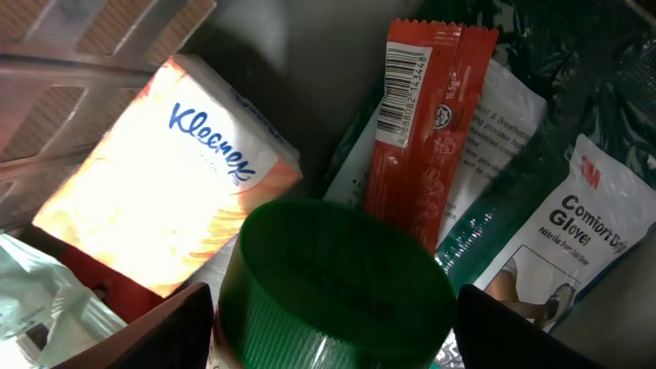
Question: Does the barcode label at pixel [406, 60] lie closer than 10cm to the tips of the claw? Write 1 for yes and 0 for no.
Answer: 1

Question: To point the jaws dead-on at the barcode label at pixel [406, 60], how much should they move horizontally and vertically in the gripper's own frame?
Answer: 2.5cm to the right / 6.1cm up

